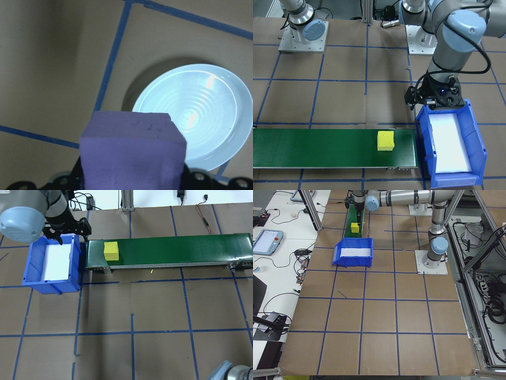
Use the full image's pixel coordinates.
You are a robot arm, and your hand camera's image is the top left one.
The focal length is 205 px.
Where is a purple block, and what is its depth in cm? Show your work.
Location: (133, 152)
Edges: (79, 150), (185, 150)
Apparent span = 185 - 79 = 106 px
Physical span ≈ 6.2 cm
Distance = focal length × physical span / apparent span = 205 × 6.2 / 106 = 12.0 cm
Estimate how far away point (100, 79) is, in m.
0.305
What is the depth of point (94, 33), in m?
0.286
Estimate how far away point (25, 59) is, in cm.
29.6
